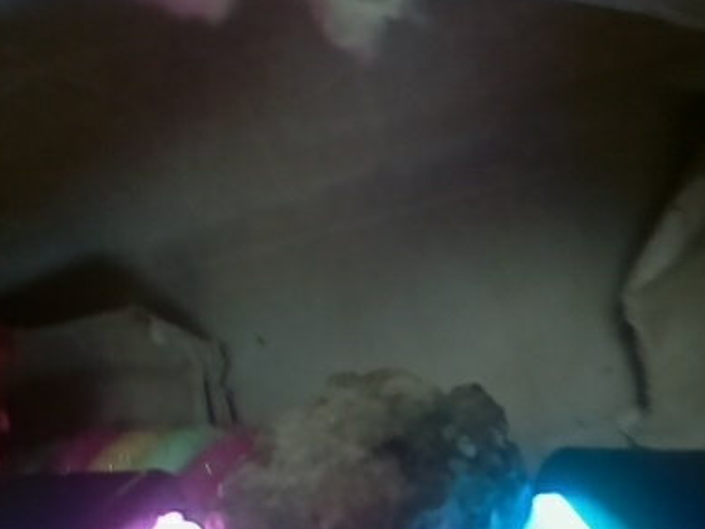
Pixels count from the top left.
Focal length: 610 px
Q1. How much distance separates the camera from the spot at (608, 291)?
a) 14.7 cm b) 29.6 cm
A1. a

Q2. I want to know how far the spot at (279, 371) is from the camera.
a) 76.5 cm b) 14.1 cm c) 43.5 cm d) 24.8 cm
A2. b

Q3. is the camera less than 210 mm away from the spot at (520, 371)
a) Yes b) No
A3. a

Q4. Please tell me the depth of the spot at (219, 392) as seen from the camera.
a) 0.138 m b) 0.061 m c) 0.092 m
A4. a

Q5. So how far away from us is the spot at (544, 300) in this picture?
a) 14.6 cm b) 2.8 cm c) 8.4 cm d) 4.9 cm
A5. a

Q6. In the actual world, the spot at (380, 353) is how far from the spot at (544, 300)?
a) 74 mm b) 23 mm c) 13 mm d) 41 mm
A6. d

